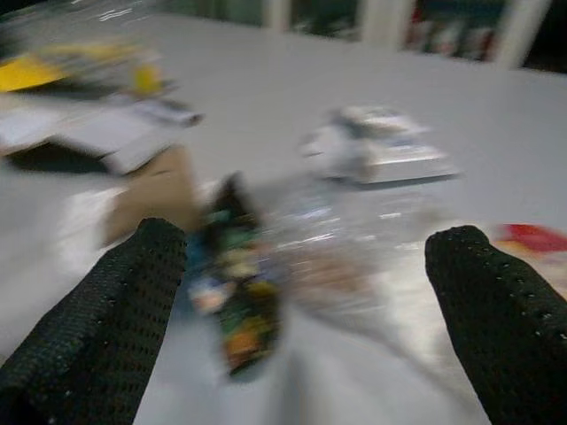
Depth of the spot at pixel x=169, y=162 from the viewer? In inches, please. 12.4 in
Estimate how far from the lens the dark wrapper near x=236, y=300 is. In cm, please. 17.9 cm
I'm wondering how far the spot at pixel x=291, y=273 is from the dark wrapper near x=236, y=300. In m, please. 0.038 m
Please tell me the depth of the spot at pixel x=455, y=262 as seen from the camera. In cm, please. 8.7 cm
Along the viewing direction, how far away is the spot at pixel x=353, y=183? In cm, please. 29.5 cm
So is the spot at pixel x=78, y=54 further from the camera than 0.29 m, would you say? Yes
